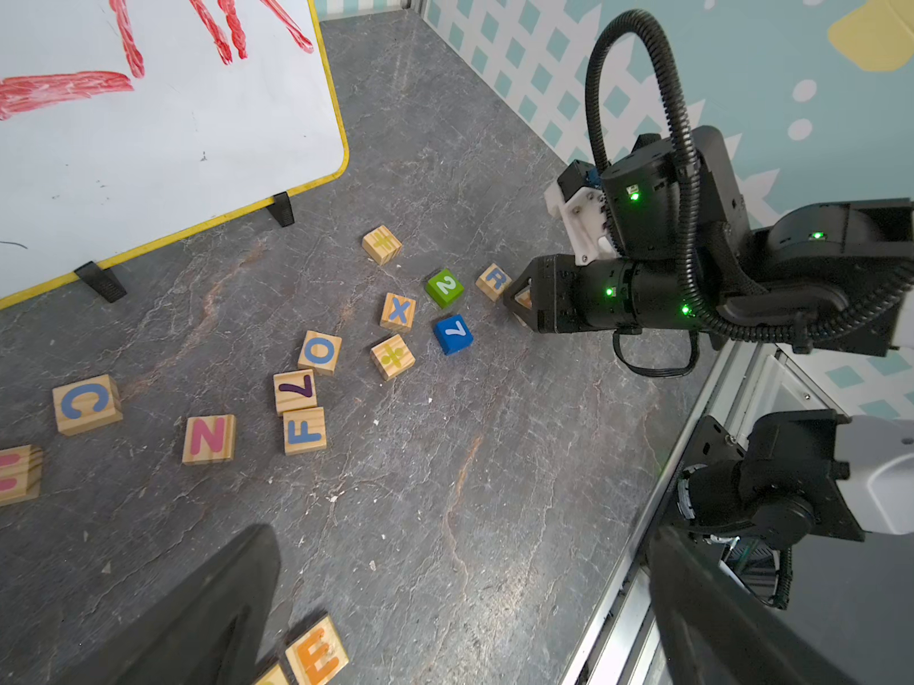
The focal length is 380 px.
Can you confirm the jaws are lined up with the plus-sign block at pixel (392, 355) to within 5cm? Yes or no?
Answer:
no
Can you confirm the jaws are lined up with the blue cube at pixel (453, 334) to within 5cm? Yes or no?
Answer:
no
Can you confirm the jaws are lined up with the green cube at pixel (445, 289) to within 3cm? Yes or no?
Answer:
no
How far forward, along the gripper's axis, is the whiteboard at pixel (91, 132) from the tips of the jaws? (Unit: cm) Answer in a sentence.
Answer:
In the pointing direction, the distance still to close between the jaws and the whiteboard at pixel (91, 132) is 23.3cm.
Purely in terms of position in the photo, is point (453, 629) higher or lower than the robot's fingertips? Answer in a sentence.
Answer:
In the photo, point (453, 629) appears lower than the robot's fingertips.
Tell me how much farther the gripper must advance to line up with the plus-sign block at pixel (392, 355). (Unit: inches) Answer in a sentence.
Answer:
Along the tool axis, the plus-sign block at pixel (392, 355) sits beyond the tool tip by 9.6in.
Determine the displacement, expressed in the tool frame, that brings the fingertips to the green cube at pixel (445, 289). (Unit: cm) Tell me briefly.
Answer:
It's 1.4cm left, 5.6cm down and 31.6cm forward.
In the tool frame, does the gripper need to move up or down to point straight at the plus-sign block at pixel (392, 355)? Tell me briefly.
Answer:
You'd move down.
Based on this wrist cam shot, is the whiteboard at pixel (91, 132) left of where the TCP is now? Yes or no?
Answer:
yes
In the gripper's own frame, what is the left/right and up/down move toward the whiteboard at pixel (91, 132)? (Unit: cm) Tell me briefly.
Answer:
Shift 25.5cm left and 8.4cm up.
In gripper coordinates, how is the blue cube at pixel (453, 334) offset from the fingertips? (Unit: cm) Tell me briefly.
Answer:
It's 0.6cm left, 8.6cm down and 27.8cm forward in the gripper's frame.
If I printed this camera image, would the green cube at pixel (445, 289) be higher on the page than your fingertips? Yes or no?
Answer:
Yes.
